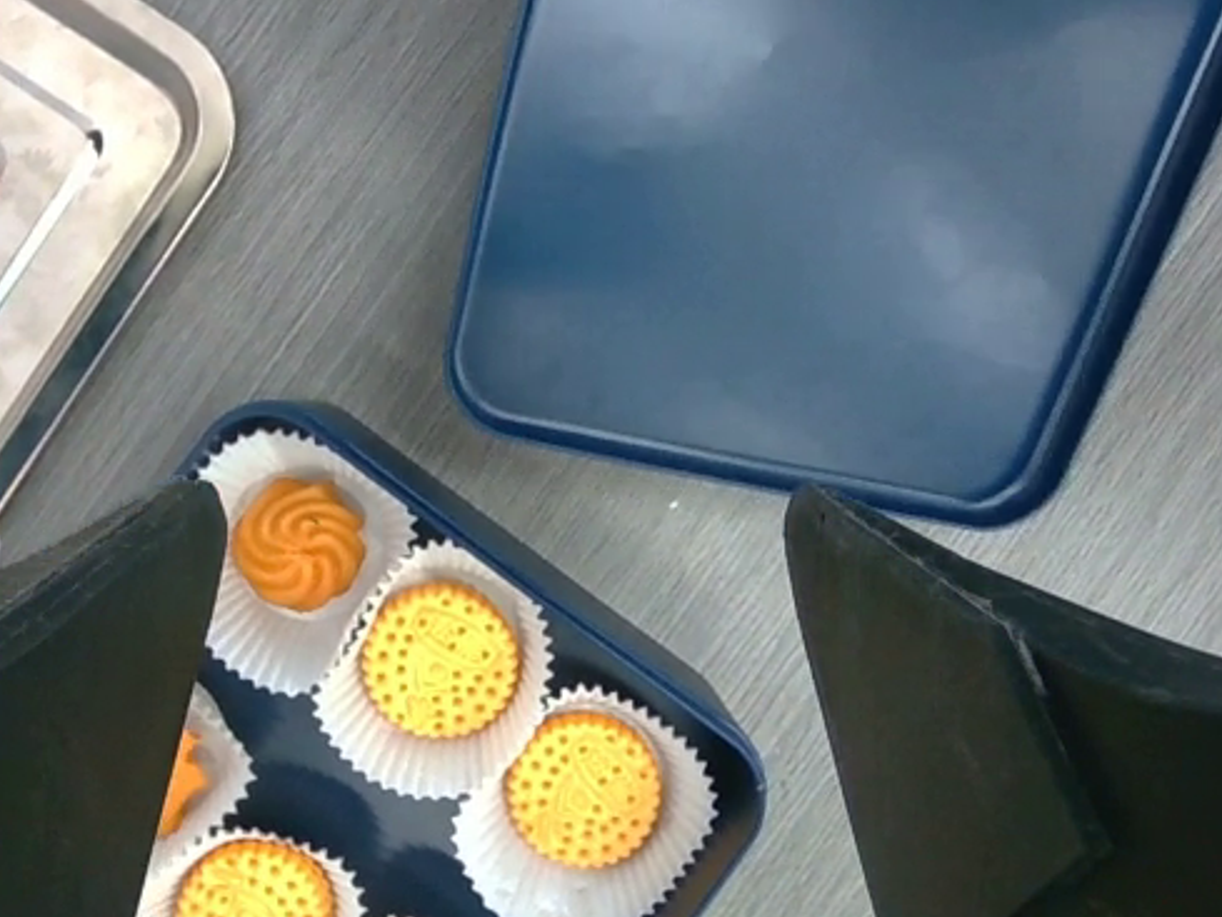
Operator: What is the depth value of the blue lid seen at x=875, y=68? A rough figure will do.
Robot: The depth is 0.28 metres.
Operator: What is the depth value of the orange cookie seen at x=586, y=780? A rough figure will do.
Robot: The depth is 0.30 metres.
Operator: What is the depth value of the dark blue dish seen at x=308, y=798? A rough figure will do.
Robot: The depth is 0.31 metres.
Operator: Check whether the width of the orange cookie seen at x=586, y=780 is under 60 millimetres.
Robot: yep
